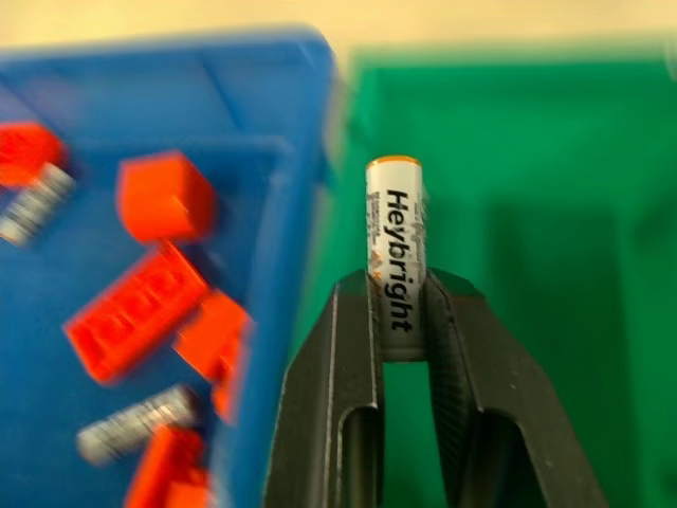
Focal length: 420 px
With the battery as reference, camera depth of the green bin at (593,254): farther.
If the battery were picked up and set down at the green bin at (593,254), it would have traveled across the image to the right.
